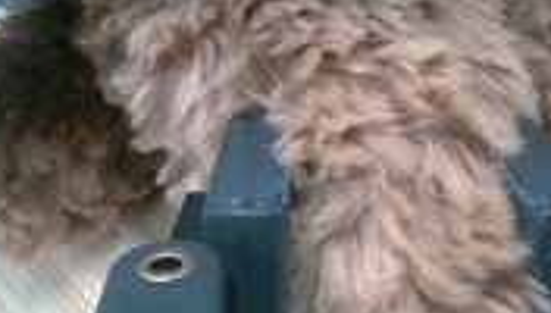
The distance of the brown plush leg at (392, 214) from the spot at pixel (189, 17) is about 38 mm.
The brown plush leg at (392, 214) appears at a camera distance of 76 mm.
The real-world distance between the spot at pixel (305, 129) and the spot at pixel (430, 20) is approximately 23 mm.
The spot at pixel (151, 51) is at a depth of 92 mm.
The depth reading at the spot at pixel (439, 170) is 78 mm.
